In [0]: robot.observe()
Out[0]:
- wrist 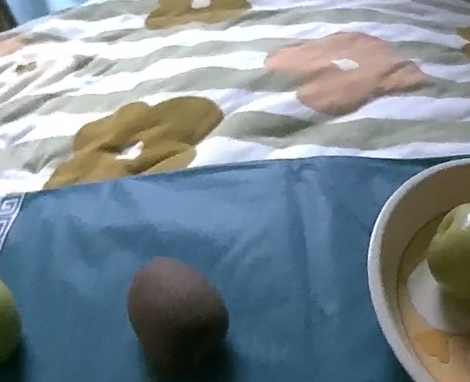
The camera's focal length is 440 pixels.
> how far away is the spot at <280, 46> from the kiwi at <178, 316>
72.3 centimetres
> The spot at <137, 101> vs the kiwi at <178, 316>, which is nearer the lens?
The kiwi at <178, 316>
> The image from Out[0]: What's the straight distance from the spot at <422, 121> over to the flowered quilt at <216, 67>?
37.7 centimetres
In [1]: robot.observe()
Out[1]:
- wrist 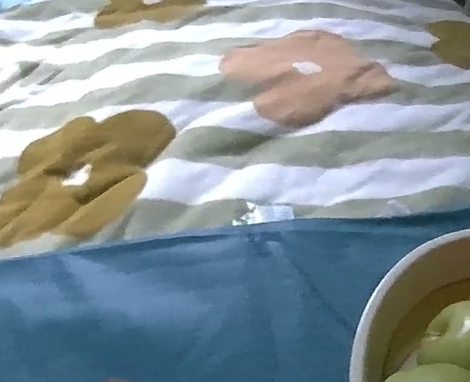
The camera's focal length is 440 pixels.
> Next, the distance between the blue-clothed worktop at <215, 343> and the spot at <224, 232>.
7.5 centimetres
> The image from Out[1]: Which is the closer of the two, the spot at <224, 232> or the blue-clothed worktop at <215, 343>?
The blue-clothed worktop at <215, 343>
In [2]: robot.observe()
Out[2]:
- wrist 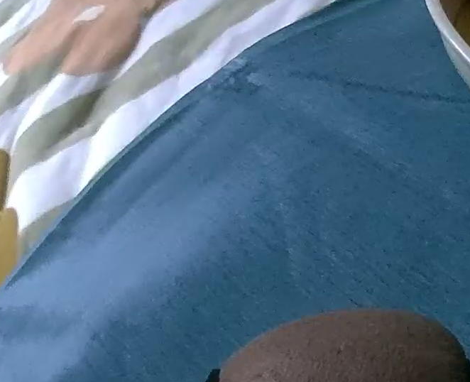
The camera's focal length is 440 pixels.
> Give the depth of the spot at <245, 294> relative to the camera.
13.4 centimetres
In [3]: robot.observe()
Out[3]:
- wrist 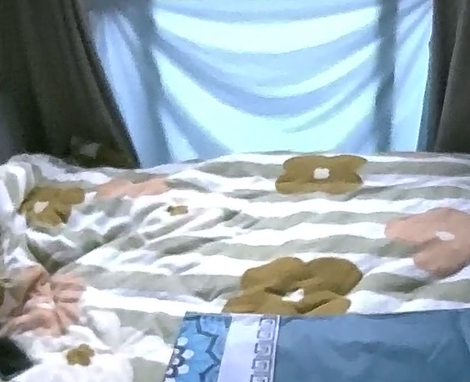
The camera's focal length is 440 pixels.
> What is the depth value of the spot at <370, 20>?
152.0 centimetres
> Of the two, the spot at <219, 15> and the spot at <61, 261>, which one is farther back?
The spot at <219, 15>
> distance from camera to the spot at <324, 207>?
115.3 centimetres
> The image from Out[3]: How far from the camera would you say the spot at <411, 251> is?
92.0 centimetres
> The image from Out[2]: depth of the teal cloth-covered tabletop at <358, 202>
14.6 centimetres
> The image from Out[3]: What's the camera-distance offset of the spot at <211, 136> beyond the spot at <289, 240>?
74.2 centimetres
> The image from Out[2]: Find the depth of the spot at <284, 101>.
17.9 centimetres
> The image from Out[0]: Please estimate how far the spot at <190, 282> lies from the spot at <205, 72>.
61.7 centimetres
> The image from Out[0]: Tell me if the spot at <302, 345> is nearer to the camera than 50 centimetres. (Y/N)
Y
